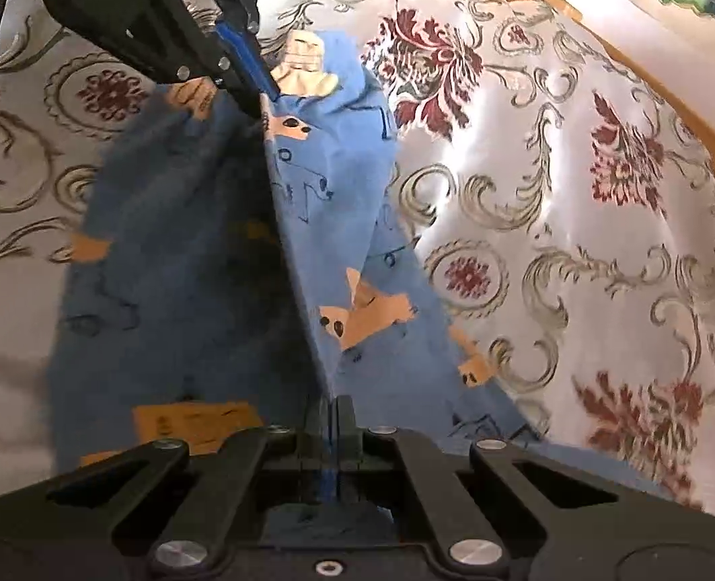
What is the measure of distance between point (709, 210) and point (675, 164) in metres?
0.085

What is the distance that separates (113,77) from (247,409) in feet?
0.727

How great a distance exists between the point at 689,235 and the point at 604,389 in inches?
10.02

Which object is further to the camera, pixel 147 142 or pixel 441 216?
pixel 441 216

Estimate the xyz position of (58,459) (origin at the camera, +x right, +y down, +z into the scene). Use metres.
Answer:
(-0.109, 0.063, 0.154)

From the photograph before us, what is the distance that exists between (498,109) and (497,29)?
14.2 centimetres

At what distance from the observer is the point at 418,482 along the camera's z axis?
0.243ft

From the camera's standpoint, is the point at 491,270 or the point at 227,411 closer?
the point at 227,411

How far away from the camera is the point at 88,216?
231mm

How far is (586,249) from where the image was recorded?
16.74 inches

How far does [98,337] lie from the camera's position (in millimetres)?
195

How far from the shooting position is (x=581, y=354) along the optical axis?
1.196ft

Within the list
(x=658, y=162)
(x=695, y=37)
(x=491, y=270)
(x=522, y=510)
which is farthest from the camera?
(x=695, y=37)

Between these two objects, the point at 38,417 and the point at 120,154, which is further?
the point at 120,154

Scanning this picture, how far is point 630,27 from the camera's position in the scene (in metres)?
0.679

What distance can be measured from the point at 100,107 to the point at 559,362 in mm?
356

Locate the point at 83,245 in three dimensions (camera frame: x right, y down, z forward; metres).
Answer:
(-0.134, -0.022, 0.220)

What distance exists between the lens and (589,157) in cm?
45.8

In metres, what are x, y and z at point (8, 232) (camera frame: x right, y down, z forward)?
(-0.172, -0.029, 0.204)

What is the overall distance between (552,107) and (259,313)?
1.280ft

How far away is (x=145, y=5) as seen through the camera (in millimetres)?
174

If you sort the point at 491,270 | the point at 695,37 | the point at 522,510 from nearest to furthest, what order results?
the point at 522,510 → the point at 491,270 → the point at 695,37

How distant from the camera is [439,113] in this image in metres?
0.401
